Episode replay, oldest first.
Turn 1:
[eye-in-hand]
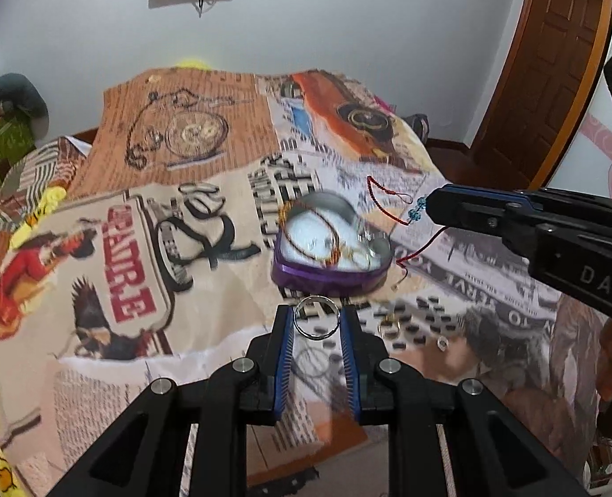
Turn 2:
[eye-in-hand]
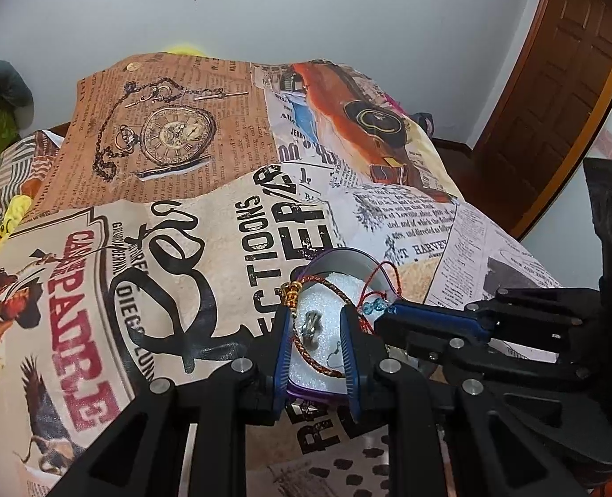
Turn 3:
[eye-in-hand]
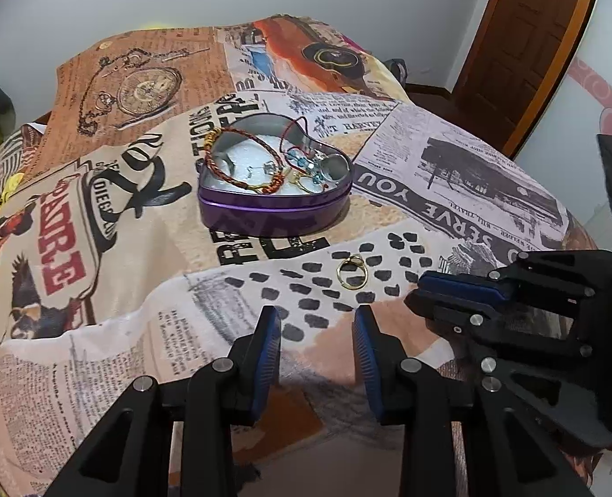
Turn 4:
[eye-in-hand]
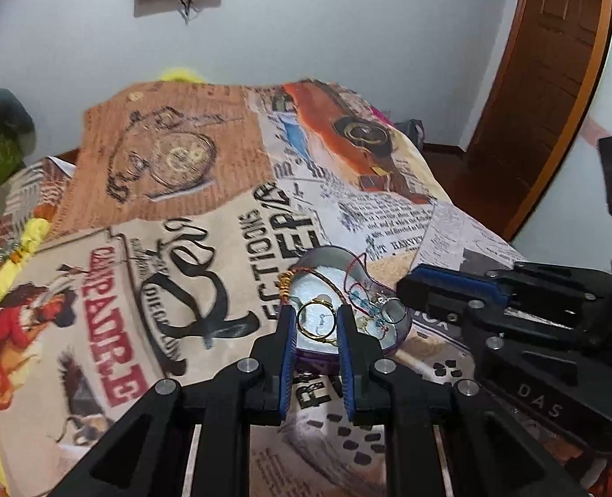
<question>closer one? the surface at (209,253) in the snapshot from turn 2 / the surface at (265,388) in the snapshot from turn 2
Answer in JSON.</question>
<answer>{"answer": "surface at (265,388) in the snapshot from turn 2"}</answer>
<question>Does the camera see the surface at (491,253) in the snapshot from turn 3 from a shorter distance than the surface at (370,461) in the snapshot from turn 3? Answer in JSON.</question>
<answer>{"answer": false}</answer>
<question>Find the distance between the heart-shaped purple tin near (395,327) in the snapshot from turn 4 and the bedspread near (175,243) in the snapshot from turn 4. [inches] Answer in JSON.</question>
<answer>{"answer_in": 9.0}</answer>
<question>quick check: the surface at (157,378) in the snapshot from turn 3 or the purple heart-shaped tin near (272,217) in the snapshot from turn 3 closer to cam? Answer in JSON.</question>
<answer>{"answer": "surface at (157,378) in the snapshot from turn 3"}</answer>
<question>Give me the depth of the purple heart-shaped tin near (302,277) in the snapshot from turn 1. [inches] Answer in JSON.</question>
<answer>{"answer_in": 7.8}</answer>
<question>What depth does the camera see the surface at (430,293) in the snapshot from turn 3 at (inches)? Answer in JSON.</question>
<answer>{"answer_in": 5.5}</answer>
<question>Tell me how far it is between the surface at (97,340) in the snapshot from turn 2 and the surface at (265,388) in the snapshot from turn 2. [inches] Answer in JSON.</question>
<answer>{"answer_in": 5.7}</answer>
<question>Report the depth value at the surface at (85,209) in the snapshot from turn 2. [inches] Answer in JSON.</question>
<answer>{"answer_in": 11.0}</answer>
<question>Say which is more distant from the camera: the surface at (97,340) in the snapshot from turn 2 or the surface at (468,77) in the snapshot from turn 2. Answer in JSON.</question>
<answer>{"answer": "surface at (468,77) in the snapshot from turn 2"}</answer>
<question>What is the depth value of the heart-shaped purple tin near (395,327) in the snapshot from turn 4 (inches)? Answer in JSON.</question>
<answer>{"answer_in": 7.4}</answer>
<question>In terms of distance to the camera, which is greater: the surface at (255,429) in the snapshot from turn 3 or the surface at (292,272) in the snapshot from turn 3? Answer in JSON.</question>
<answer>{"answer": "surface at (292,272) in the snapshot from turn 3"}</answer>
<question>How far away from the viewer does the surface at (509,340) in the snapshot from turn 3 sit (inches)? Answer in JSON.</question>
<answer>{"answer_in": 3.5}</answer>
